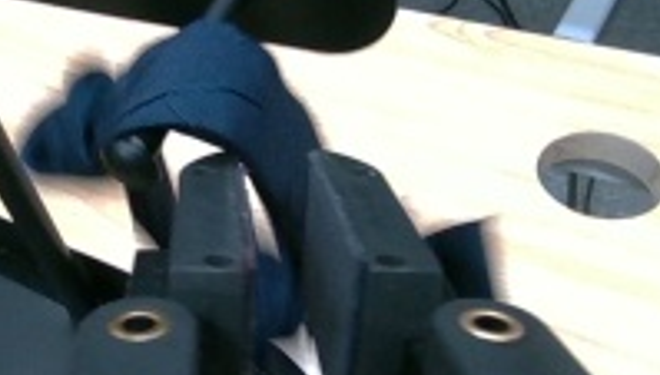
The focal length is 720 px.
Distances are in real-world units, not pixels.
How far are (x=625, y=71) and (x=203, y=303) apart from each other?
13.21 inches

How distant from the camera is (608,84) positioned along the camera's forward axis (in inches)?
14.22

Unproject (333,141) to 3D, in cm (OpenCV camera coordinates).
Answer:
(0.0, -2.2, 34.4)

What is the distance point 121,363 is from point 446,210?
10.25 inches

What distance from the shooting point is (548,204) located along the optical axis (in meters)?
0.316

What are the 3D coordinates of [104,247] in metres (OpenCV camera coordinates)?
(-0.099, 0.026, 0.306)

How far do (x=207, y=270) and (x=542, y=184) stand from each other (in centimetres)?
27.5

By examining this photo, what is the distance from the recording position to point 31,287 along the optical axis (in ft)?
0.952

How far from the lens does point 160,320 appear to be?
0.230 feet

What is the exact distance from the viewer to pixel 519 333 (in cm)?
7.2

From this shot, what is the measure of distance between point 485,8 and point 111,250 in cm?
127.2

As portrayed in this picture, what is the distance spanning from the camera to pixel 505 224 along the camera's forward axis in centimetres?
30.9

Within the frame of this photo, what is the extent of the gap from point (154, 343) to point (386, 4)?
68 mm

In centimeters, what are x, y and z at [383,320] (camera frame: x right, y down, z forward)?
(0.5, 1.4, 7.8)

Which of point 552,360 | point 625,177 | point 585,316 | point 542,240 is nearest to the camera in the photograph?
point 552,360

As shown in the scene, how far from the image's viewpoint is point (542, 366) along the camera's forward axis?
6.7 centimetres

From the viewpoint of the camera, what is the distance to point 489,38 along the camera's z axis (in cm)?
38.8

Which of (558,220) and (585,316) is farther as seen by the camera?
(558,220)

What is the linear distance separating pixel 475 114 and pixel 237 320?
0.291m

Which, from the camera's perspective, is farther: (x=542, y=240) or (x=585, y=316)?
(x=542, y=240)

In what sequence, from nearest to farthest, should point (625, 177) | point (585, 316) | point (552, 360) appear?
point (552, 360)
point (585, 316)
point (625, 177)

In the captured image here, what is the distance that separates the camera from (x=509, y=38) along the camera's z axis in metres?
0.387
